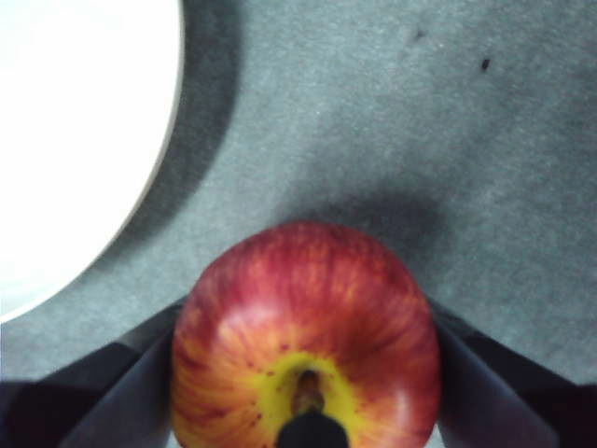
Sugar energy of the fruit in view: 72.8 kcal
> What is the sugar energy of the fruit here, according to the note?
The note gives its sugar energy as 72.8 kcal.
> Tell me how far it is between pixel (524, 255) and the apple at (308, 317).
9.5 centimeters
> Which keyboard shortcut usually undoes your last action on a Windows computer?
Ctrl+Z
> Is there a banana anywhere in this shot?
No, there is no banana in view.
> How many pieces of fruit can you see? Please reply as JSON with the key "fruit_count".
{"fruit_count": 1}
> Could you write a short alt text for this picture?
A red and yellow apple sits at a robot gripper beside a white round object on a grey surface.
